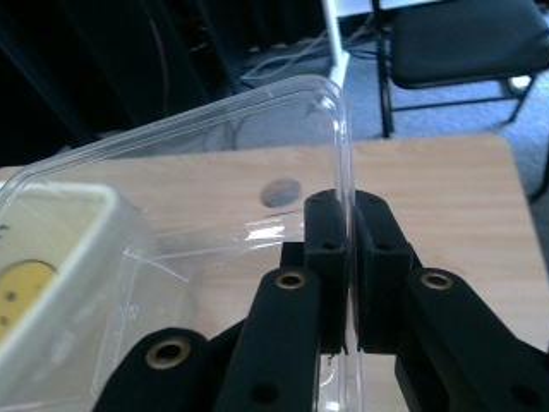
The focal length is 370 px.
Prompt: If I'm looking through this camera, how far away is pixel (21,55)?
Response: 1.339 m

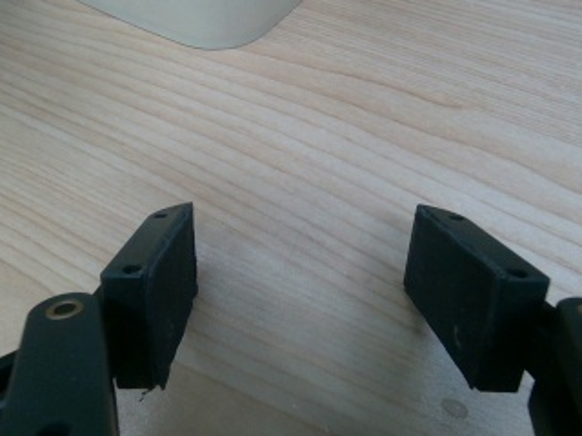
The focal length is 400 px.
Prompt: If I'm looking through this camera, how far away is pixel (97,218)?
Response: 0.116 m

